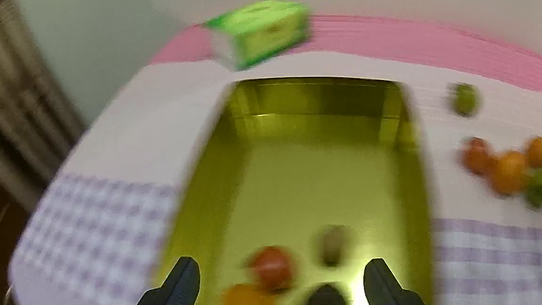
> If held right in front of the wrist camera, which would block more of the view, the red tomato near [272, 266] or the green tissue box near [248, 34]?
The green tissue box.
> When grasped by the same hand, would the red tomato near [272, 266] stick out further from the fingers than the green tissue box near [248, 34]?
No.
